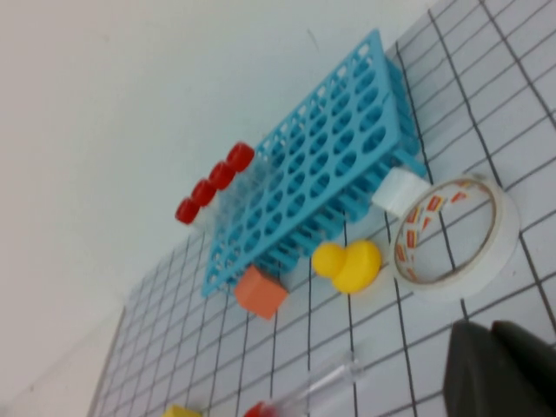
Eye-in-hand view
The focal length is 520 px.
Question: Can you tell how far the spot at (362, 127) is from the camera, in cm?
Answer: Around 45.4 centimeters.

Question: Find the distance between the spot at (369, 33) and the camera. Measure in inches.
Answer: Around 23.3 inches.

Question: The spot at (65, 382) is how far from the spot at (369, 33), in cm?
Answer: Around 75.8 centimeters.

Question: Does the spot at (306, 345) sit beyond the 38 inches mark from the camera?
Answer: No.

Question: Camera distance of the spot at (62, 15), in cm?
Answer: Around 59.1 centimeters.

